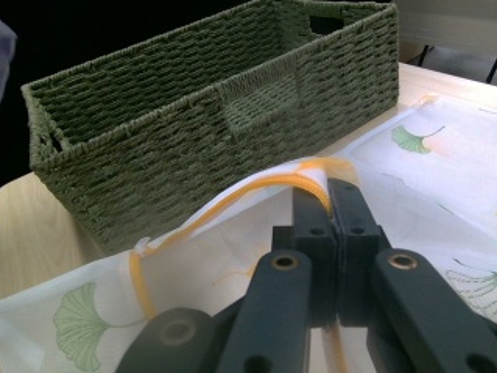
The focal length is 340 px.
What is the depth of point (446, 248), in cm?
26.2
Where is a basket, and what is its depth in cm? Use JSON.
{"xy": [229, 97], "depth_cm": 30.1}
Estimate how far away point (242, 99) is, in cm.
32.0
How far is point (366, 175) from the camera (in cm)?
34.4
